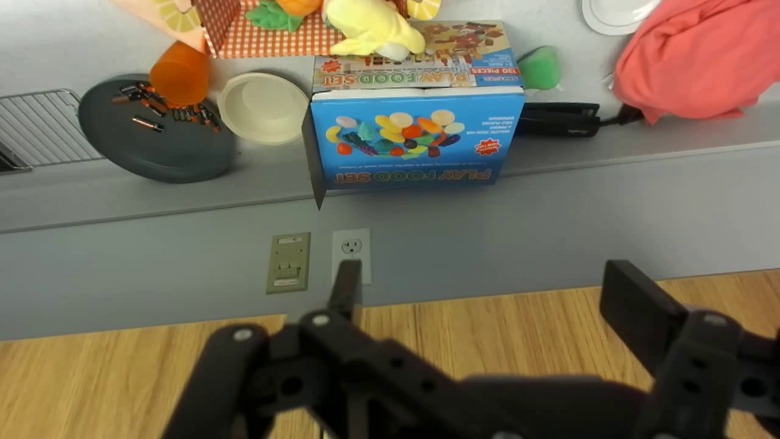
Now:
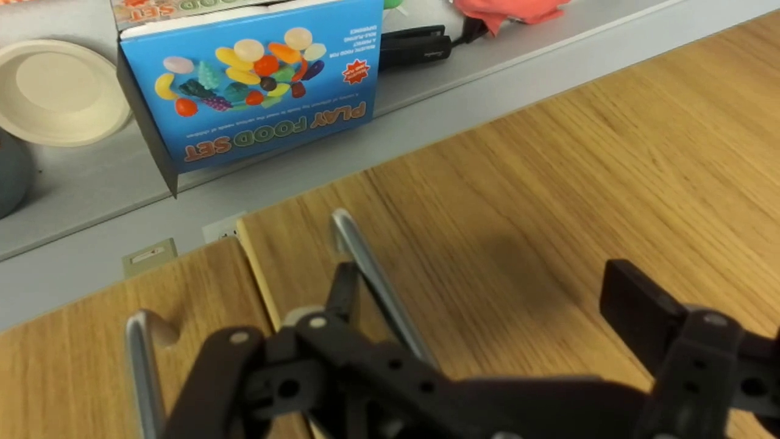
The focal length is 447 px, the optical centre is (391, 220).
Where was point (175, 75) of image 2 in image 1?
[342, 128]
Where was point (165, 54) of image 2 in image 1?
[338, 114]
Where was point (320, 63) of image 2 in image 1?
[457, 136]
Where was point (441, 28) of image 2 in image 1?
[595, 107]
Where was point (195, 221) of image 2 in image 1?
[330, 224]
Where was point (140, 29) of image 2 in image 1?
[326, 94]
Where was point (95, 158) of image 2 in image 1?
[277, 153]
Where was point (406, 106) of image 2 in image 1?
[536, 173]
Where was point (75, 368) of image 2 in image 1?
hidden
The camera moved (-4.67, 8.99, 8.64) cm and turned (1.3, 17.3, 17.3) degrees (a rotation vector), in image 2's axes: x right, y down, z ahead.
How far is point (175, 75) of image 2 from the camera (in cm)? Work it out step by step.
Match in image 1: (342, 128)
Lens distortion: small
Without the rotation = (342, 128) rotated by (-1.3, -17.3, -17.3) degrees = (172, 172)
Shift in y = 172 - 75 = 97 px
Pixels from centre = 172 - 220 = -48 px
Depth = (focal length * move down - pixels from centre * move ahead) / shift = (447 * 8.99 - (-48) * 8.64) / 97 = (4018.53 - (-414.72)) / 97 = 4433.25 / 97 = 45.7 cm
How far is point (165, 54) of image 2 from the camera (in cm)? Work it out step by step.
Match in image 1: (338, 114)
Lens distortion: small
Without the rotation = (338, 114) rotated by (-1.3, -17.3, -17.3) degrees = (162, 159)
Shift in y = 159 - 54 = 105 px
Pixels from centre = 159 - 220 = -61 px
Depth = (focal length * move down - pixels from centre * move ahead) / shift = (447 * 8.99 - (-61) * 8.64) / 105 = (4018.53 - (-527.04)) / 105 = 4545.57 / 105 = 43.3 cm
